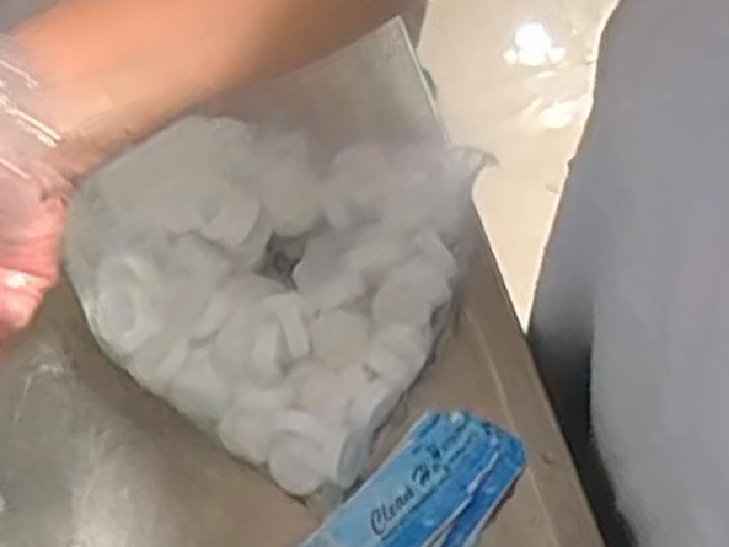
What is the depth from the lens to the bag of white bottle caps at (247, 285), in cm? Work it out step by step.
Edge pixels: (62, 255), (467, 255)
True size across the view: about 22.8 cm
Apparent size = 467 - 62 = 405 px
Focal length: about 940 px
Depth = focal length * true size / apparent size = 940 * 22.8 / 405 = 52.9 cm
